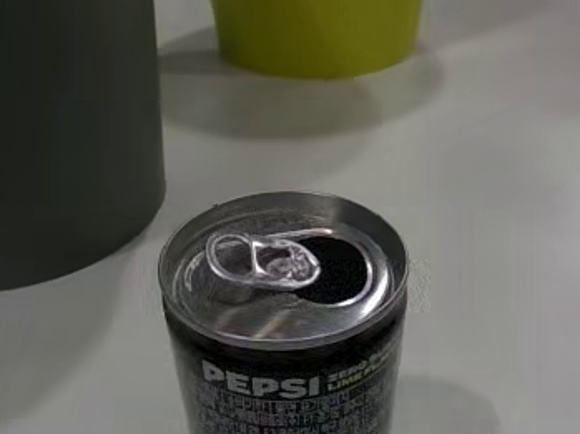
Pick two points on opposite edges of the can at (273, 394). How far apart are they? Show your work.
Actual span ≈ 4.8 cm
Edge pixels: (183, 394), (393, 394)
Span in pixels = 393 − 183 = 210 px
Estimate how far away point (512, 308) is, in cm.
28.1
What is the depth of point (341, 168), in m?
0.37
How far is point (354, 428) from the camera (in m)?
0.14
